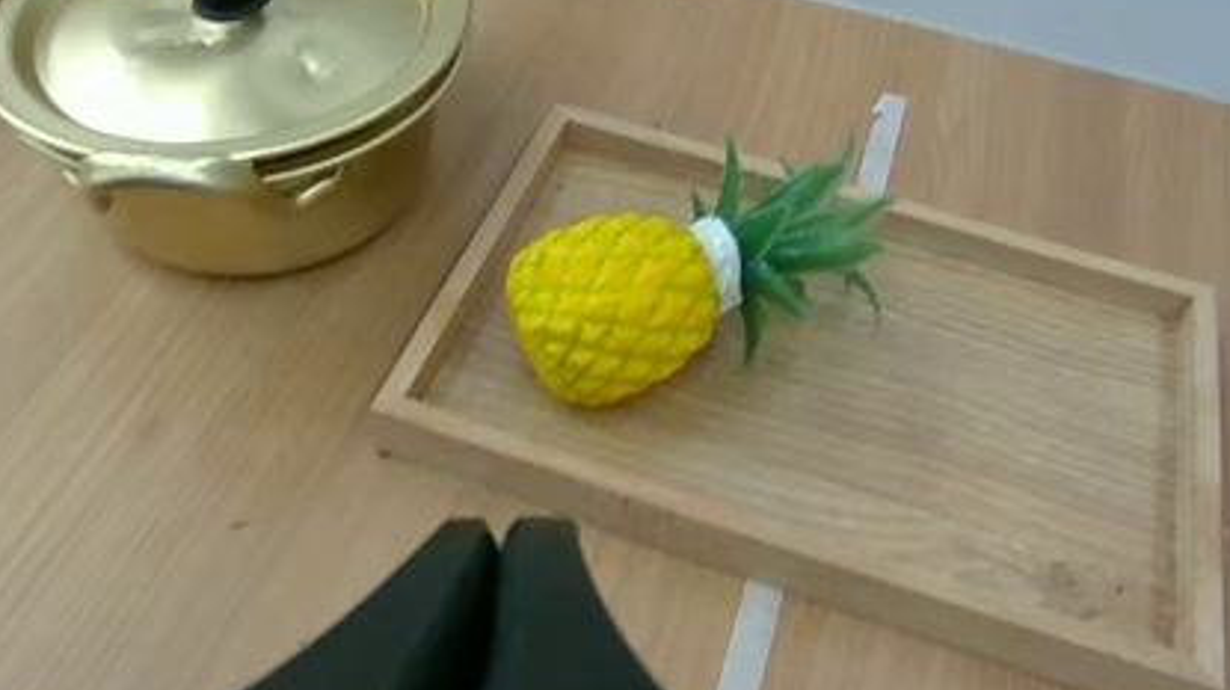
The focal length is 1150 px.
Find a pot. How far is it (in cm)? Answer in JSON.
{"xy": [229, 54], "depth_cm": 38.9}
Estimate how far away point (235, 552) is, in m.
0.352
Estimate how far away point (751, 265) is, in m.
0.372
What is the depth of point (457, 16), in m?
0.409
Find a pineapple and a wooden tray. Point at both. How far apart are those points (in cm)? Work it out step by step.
Pineapple: at (617, 297), depth ≈ 34.8 cm
Wooden tray: at (979, 469), depth ≈ 38.2 cm
Gap across the image ≈ 13.3 cm
Depth gap = 38.2 - 34.8 = 3.4 cm
Straight-line distance = sqrt(gap across the image^2 + depth gap^2) = sqrt(13.3^2 + 3.4^2) = 13.7 cm
